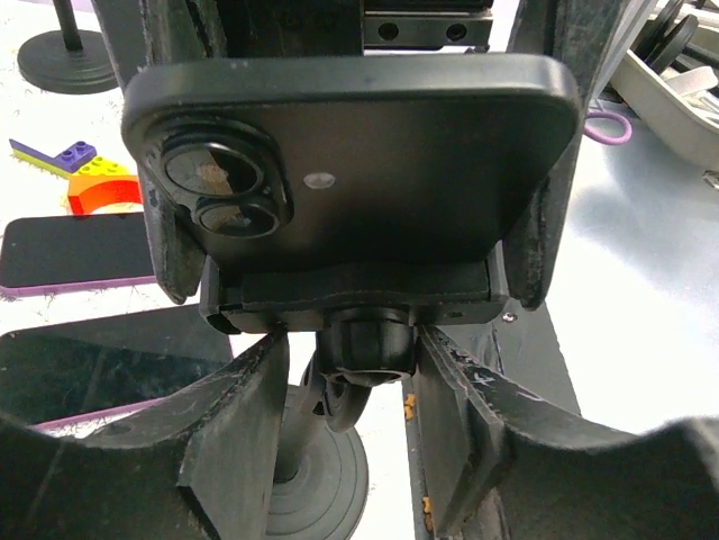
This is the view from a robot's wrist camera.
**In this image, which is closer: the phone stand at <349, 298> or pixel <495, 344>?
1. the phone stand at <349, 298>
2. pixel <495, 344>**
1. the phone stand at <349, 298>

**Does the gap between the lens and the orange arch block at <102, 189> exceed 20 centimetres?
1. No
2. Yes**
2. Yes

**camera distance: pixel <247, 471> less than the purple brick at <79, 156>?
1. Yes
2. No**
1. Yes

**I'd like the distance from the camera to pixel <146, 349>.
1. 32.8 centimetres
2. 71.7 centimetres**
1. 32.8 centimetres

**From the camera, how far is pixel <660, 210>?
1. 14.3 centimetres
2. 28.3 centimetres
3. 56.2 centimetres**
3. 56.2 centimetres

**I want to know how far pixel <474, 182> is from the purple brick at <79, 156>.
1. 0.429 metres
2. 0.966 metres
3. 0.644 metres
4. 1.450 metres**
1. 0.429 metres

